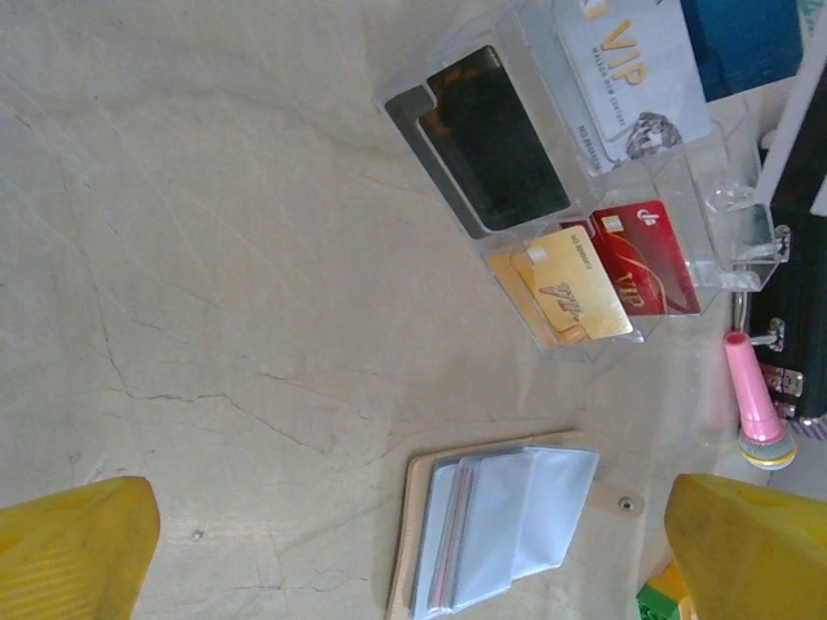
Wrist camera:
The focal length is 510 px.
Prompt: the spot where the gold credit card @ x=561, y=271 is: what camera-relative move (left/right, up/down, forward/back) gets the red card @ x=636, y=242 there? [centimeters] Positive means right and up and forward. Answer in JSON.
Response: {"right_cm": -3.7, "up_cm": -1.5, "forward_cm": 0.8}

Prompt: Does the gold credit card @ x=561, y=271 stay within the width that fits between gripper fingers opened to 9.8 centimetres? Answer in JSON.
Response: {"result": true}

